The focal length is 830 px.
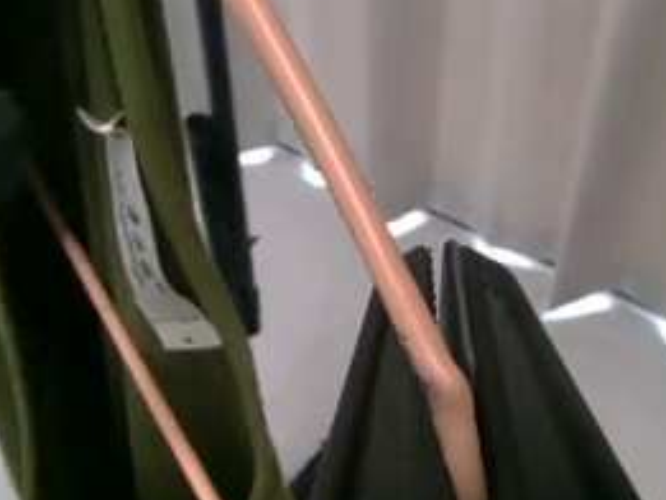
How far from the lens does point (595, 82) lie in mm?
1226

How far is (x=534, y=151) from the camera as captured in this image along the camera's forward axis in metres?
1.421

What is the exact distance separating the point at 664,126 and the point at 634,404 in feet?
1.536

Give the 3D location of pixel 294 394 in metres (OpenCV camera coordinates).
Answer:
(-0.063, 0.249, 1.416)

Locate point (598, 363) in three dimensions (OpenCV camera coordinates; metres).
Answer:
(0.473, 0.202, 1.432)

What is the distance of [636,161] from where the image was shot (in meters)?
1.302

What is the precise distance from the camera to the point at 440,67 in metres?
1.466

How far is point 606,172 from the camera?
1313 mm

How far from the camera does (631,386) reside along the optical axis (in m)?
1.397

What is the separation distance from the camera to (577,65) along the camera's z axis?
127.4cm

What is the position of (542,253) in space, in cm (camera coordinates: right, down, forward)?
(40.2, 0.8, 155.9)

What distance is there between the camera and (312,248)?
5.461 ft

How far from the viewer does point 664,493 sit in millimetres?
1247
